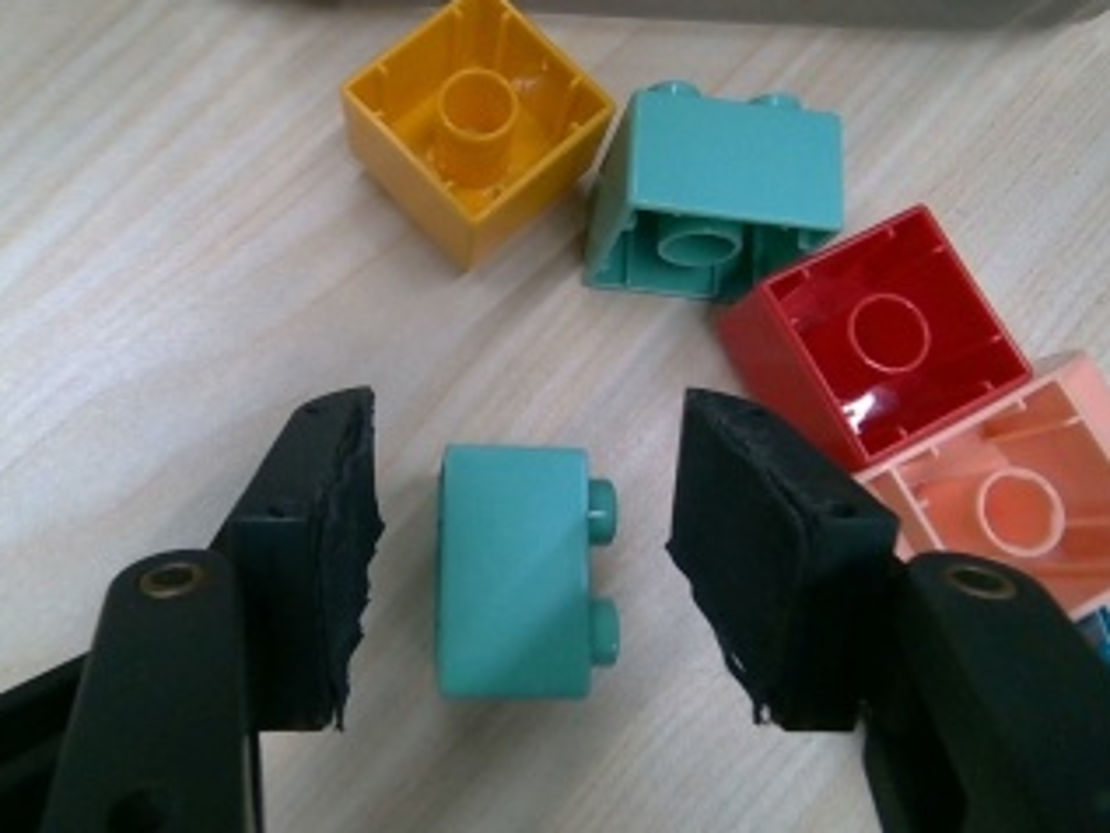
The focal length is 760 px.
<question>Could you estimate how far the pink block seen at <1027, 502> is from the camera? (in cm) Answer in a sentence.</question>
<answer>The camera is separated from the pink block seen at <1027, 502> by 11.4 cm.</answer>
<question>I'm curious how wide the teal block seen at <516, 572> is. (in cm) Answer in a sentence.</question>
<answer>The width of the teal block seen at <516, 572> is 2.2 cm.</answer>
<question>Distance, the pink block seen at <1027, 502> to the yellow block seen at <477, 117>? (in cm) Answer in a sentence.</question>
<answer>The actual distance between the pink block seen at <1027, 502> and the yellow block seen at <477, 117> is close to 10.5 cm.</answer>
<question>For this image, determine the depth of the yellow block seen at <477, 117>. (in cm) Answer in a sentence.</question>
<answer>The yellow block seen at <477, 117> appears at a camera distance of 12.8 cm.</answer>
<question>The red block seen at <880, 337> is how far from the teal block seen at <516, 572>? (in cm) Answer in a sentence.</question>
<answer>The vector from the teal block seen at <516, 572> to the red block seen at <880, 337> has a length of 7.0 cm.</answer>
